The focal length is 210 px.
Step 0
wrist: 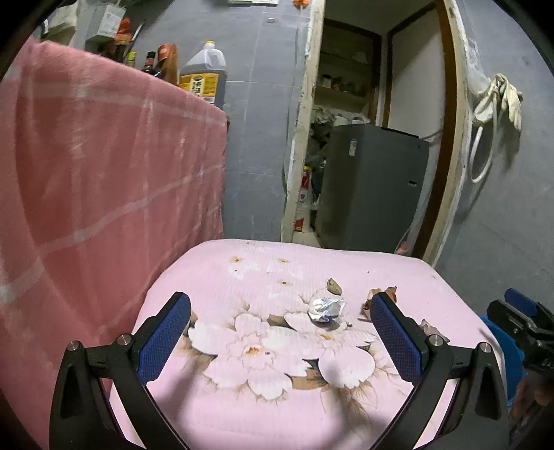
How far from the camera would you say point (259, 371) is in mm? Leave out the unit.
141
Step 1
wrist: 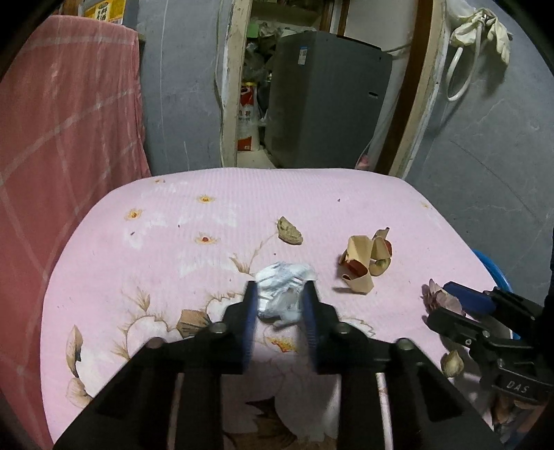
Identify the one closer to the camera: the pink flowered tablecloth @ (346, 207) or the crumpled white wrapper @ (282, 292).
crumpled white wrapper
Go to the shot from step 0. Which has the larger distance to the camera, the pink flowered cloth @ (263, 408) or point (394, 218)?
point (394, 218)
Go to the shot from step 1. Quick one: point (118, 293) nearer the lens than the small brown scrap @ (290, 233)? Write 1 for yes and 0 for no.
1
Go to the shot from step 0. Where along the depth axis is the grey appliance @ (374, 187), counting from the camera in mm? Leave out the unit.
1047
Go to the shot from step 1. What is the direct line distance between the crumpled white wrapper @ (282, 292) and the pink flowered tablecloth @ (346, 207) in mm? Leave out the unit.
133
